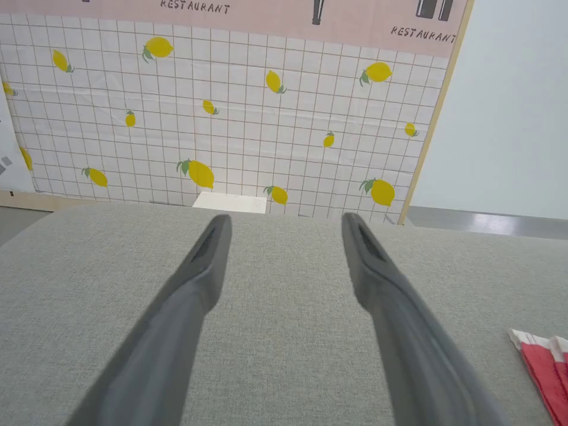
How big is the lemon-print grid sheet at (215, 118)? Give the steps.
True size ≈ 124.3 cm
Edges: (8, 102), (425, 135)
Size in pixels = √((425 - 8)² + (135 - 102)²) = 418 px
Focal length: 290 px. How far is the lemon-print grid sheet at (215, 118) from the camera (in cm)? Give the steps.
Depth = focal length × true size / size in pixels = 290 × 124.3 / 418 = 86.2 cm
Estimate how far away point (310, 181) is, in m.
0.931
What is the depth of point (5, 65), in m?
0.784
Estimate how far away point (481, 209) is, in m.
1.165
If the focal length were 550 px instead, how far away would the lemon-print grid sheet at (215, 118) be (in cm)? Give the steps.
Depth = focal length × true size / size in pixels = 550 × 124.3 / 418 = 163.6 cm
